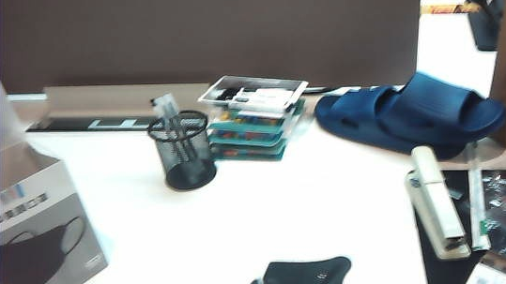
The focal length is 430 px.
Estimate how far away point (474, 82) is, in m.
0.900
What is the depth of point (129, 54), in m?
0.895
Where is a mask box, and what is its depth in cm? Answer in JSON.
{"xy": [49, 248], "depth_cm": 47.9}
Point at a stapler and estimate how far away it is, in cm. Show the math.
Pixel: (424, 182)
Edge pixels: (412, 150), (454, 259)
Span in the image = √((454 − 412)² + (259 − 150)²) = 117 px
Physical span ≈ 15.2 cm
Depth = focal length × physical span / span in the image = 430 × 15.2 / 117 = 55.9 cm
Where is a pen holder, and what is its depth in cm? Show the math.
Pixel: (180, 138)
Edge pixels: (175, 118), (199, 187)
Span in the image = √((199 − 175)² + (187 − 118)²) = 73 px
Physical span ≈ 11.5 cm
Depth = focal length × physical span / span in the image = 430 × 11.5 / 73 = 67.7 cm
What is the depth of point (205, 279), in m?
0.518
